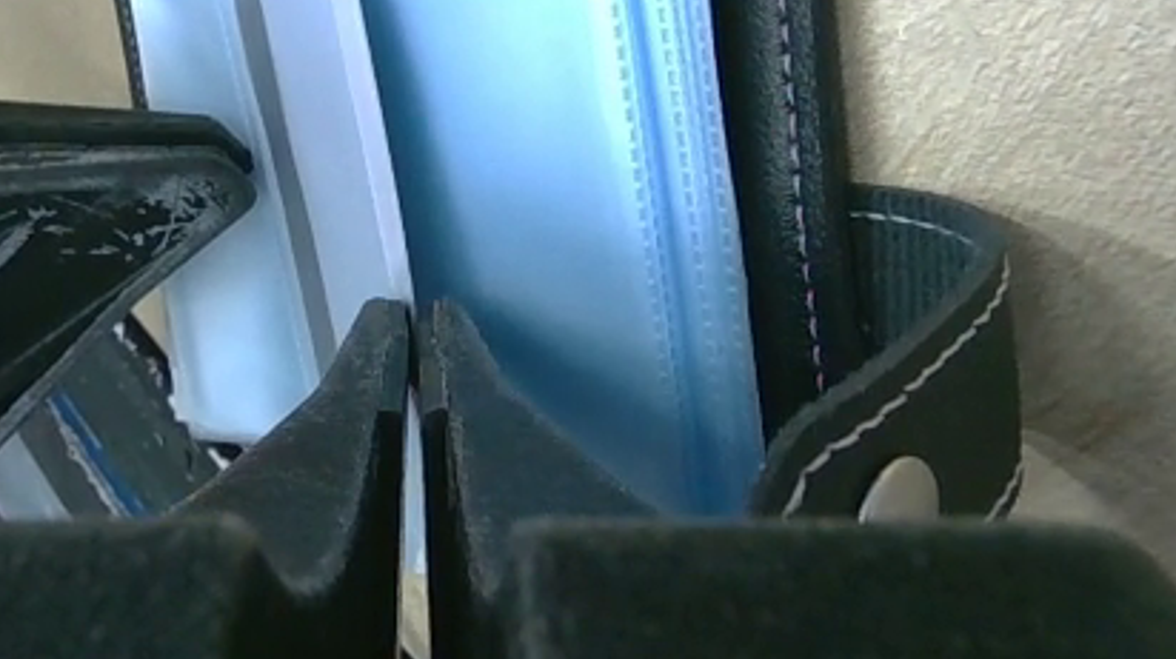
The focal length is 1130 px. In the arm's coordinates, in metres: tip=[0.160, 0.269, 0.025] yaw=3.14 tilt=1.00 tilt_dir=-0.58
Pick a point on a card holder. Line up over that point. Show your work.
Card holder: at (877, 286)
Going straight down, the gripper lands at: (507, 284)
Gap right in the picture ≈ 0.055 m
Gap up in the picture ≈ 0.023 m
Picture right, in the arm's axes = (cos(yaw), sin(yaw)) = (cos(3.14), sin(3.14)) = (-1.000, 0.002)
Picture up, in the arm's axes = (-sin(yaw), cos(yaw)) = (-0.002, -1.000)
Move = gap right × picture right + gap up × picture up = 0.055 × (-1.000, 0.002) + 0.023 × (-0.002, -1.000) = (-0.055, -0.023) m
Goal = tip + move = (0.160, 0.269) + (-0.055, -0.023) = (0.105, 0.246) m
Distance to move = √((-0.055)² + (-0.023)²) = 0.060 m
Lined up already (within 0.02 m)? 0.060 ≥ 0.02, so no
